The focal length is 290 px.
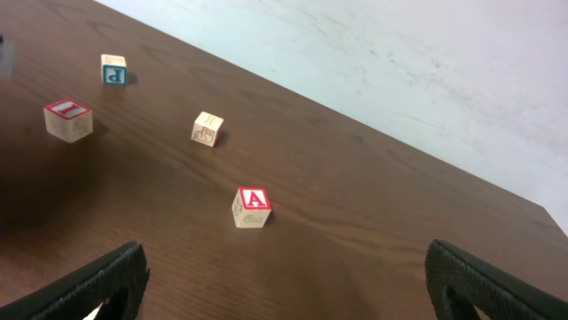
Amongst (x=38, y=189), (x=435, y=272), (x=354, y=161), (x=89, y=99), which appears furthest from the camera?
(x=354, y=161)

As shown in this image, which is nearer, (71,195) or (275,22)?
(71,195)

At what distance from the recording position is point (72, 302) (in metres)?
0.068

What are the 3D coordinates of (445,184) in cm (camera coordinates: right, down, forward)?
(30.7, 4.8, 53.6)

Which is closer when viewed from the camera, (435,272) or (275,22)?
(435,272)

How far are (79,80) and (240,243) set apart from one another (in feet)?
1.031

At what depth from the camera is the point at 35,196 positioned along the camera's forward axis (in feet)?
0.804

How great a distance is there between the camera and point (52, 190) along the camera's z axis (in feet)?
0.835

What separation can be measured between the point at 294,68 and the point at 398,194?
0.325m

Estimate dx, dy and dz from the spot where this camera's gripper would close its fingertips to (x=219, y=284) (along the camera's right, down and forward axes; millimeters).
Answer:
(-53, 72, 152)

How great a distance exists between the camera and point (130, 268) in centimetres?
9.0

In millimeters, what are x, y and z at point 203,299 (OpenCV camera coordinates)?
(-63, 114, 232)

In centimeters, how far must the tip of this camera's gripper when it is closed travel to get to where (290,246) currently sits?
21.6

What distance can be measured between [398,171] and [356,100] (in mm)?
182

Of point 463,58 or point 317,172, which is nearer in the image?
point 317,172

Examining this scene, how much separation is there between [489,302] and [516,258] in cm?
50.4

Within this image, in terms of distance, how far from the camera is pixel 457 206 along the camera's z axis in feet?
1.619

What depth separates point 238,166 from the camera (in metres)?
0.369

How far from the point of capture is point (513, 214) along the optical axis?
1.796ft

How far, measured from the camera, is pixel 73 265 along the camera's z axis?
0.709 ft

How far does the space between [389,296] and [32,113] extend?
1.416 feet

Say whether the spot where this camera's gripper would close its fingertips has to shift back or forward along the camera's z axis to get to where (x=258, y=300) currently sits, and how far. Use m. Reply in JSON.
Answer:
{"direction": "forward", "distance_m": 0.152}

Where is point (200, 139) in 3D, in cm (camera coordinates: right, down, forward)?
(-10.4, -2.5, 37.0)

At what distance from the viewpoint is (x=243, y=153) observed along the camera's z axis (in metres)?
0.393

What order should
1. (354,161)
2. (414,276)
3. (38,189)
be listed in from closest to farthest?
(38,189) → (414,276) → (354,161)

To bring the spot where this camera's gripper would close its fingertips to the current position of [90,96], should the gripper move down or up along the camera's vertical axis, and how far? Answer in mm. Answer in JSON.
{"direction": "up", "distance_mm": 115}

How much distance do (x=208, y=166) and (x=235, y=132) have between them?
0.295ft
